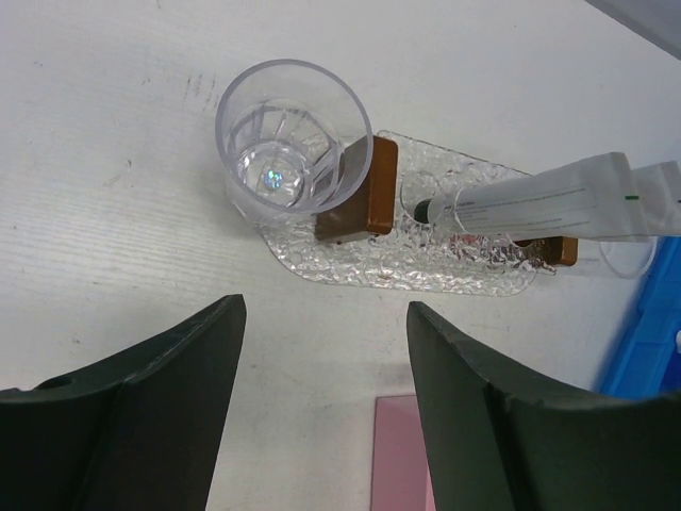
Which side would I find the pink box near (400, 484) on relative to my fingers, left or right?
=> right
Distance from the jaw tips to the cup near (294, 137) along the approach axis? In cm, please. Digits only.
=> 17.5
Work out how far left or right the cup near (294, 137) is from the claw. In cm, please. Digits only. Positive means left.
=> 2.9
